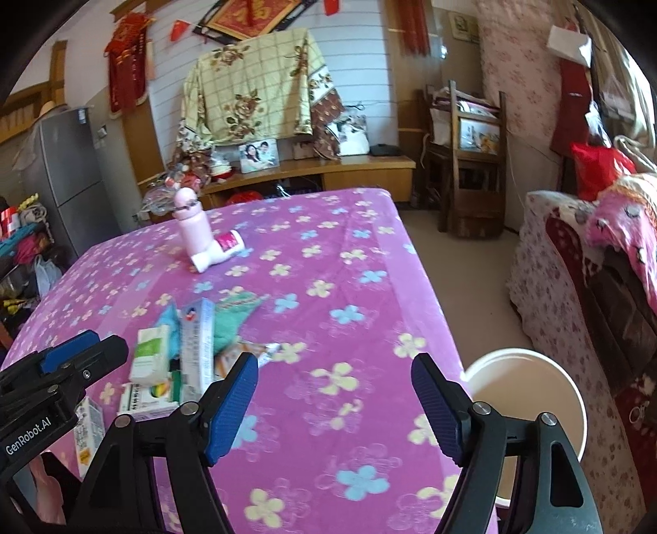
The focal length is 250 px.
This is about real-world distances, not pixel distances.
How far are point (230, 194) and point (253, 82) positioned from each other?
0.77 m

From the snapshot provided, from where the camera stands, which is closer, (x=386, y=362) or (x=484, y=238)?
(x=386, y=362)

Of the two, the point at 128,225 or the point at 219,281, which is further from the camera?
the point at 128,225

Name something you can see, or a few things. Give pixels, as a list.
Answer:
- white bucket (566,390)

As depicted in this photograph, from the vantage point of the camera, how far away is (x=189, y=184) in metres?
1.31

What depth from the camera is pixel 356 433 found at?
215 mm

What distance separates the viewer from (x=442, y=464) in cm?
17.5

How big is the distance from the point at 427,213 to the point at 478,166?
1.781 feet

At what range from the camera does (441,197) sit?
1313mm

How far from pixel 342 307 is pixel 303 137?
152.5cm

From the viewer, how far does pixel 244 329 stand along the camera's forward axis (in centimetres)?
33.8

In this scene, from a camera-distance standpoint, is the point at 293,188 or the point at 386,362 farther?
the point at 293,188

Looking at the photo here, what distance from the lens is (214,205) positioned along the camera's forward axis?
1.40m

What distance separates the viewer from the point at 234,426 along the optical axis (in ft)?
0.27

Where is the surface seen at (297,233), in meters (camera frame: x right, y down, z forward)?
(-0.074, -0.131, 0.554)

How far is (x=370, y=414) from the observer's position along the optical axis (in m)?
0.23

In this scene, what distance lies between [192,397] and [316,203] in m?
0.61

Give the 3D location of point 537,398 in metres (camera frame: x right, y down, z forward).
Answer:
(0.386, 0.200, 0.325)
